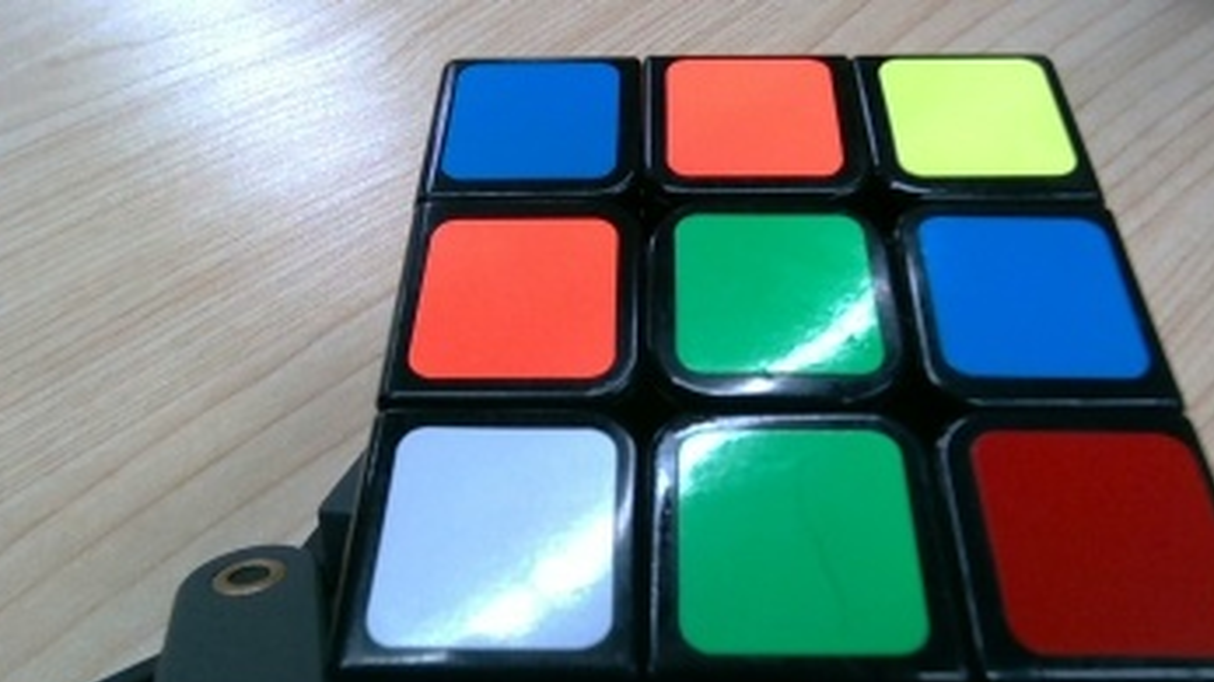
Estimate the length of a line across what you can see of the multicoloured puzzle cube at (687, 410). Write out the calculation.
True span ≈ 5.9 cm
Edges: (383, 410), (1180, 410)
Span in pixels = 1180 - 383 = 797 px
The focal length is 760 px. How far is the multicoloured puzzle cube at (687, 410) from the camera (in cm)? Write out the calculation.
Distance = focal length · true span / span in pixels = 760 · 5.9 / 797 = 5.6 cm
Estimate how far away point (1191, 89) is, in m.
0.150
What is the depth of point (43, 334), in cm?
12.4
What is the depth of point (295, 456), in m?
0.113
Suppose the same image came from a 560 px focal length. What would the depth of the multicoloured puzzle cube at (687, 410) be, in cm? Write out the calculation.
Distance = focal length · true span / span in pixels = 560 · 5.9 / 797 = 4.1 cm
